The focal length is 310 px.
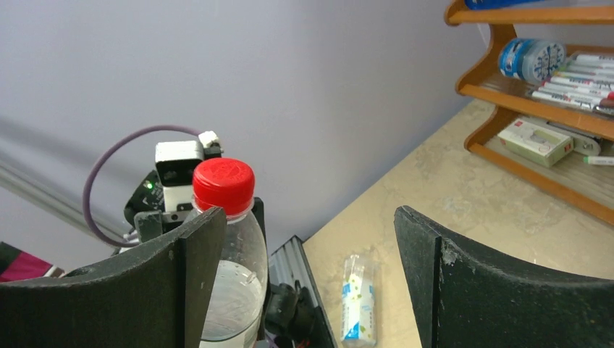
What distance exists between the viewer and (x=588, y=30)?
0.473m

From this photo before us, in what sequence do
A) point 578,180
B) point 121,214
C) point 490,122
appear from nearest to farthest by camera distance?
point 578,180, point 490,122, point 121,214

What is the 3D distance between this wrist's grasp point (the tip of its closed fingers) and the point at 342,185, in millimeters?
748

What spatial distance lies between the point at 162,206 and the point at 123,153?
46.6cm

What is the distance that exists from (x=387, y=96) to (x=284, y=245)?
51.6 centimetres

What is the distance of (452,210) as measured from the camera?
0.651 metres

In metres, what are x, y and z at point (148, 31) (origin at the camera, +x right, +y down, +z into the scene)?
(-0.331, -0.294, 0.621)

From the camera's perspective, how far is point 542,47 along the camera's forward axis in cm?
47.1

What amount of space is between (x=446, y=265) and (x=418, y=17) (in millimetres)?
791

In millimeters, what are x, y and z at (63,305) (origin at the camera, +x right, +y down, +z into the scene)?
(-43, 22, 53)

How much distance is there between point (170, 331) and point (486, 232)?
606 mm

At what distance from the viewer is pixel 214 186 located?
160mm

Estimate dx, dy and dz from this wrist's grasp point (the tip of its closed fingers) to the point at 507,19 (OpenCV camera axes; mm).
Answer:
(284, -246, 297)

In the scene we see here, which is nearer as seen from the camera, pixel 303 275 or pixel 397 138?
pixel 303 275

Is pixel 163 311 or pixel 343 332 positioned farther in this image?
pixel 343 332

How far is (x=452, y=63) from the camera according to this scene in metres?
0.811

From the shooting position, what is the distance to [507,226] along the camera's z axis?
1.823ft

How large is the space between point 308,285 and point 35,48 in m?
0.753

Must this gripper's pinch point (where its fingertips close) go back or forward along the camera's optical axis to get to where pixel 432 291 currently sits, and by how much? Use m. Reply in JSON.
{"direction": "back", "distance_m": 0.045}

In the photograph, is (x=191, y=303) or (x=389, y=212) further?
(x=389, y=212)

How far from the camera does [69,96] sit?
0.639 meters

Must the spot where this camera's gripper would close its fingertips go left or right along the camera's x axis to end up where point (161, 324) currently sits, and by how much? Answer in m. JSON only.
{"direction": "left", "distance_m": 0.041}

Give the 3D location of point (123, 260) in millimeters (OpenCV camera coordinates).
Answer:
(-52, 22, 85)

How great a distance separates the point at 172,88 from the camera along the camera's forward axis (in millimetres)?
678

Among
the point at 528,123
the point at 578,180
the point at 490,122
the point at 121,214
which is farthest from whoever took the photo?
the point at 121,214

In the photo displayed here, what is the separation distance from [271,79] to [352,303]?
51.0 cm

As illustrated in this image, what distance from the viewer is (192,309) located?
10.8cm
